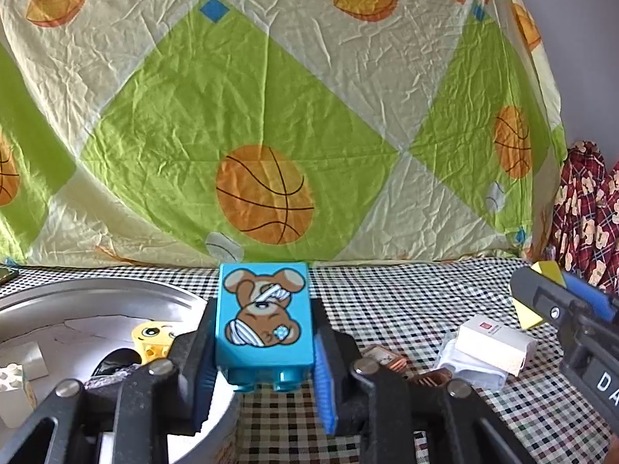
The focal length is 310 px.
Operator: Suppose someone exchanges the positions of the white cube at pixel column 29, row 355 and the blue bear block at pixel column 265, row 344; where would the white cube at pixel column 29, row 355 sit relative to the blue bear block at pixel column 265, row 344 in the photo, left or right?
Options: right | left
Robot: right
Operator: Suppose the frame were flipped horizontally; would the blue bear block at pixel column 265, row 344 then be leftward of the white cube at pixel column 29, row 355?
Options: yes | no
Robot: yes
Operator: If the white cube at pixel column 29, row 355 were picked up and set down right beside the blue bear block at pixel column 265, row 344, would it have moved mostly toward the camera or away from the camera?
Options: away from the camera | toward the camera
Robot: toward the camera
